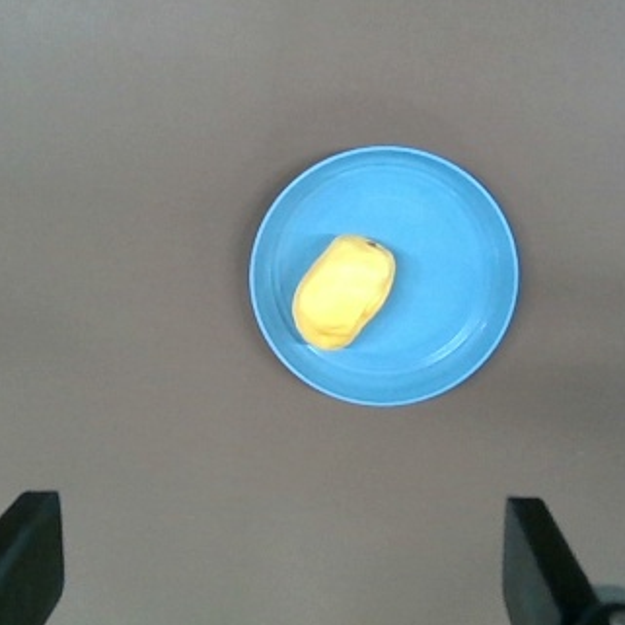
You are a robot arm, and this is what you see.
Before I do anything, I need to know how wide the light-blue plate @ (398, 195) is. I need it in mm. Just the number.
198

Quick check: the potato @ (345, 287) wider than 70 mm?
No

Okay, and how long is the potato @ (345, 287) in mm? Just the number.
89

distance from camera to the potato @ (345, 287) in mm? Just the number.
530

